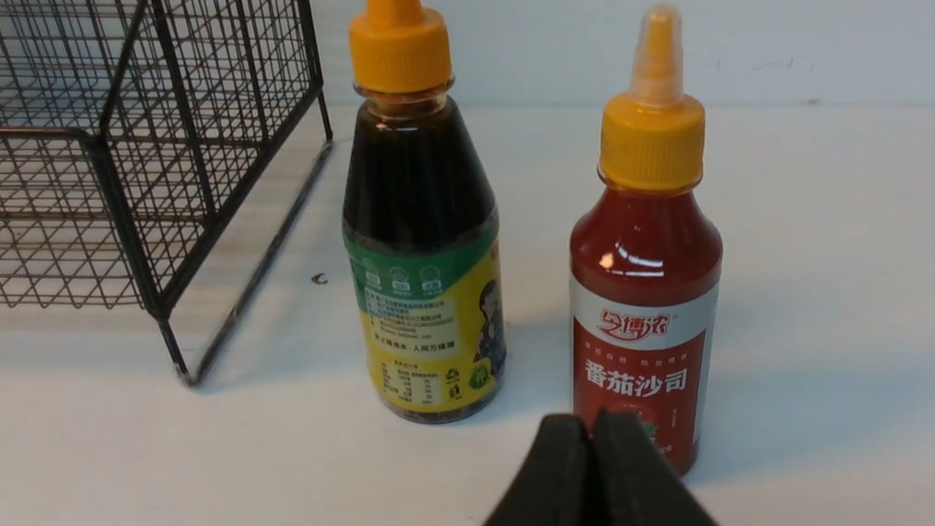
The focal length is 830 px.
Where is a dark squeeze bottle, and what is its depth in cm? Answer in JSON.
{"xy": [420, 262], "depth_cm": 28.9}
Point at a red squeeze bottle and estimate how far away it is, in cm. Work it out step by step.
Location: (646, 279)
Edge pixels: (573, 228), (722, 247)
Size in pixels = √((722 - 573)² + (247 - 228)²) = 150 px
Actual size ≈ 4.8 cm
Distance = focal length × actual size / size in pixels = 830 × 4.8 / 150 = 26.6 cm
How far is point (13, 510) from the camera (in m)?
0.306
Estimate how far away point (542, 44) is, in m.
0.583
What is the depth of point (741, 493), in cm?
31.3
